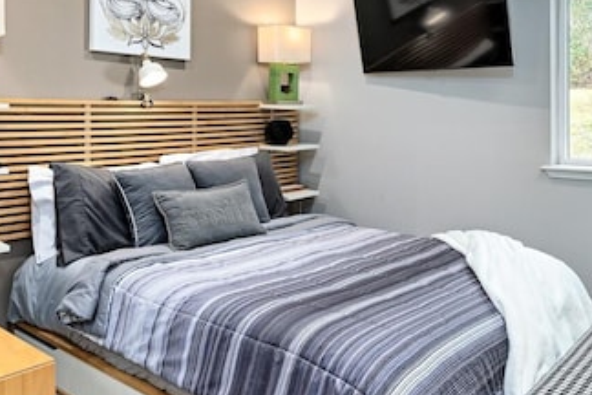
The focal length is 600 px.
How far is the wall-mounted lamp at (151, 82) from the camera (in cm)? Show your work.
Endpoints: (146, 55), (146, 107)
Real span ~ 29.9 cm
Span in pixels = 107 - 55 = 52 px
Distance = focal length * real span / span in pixels = 600 * 29.9 / 52 = 345.0 cm
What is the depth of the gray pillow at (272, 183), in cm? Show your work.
Endpoints: (260, 149), (279, 217)
Real span ~ 41.4 cm
Span in pixels = sqrt((279 - 260)**2 + (217 - 149)**2) = 71 px
Distance = focal length * real span / span in pixels = 600 * 41.4 / 71 = 349.9 cm
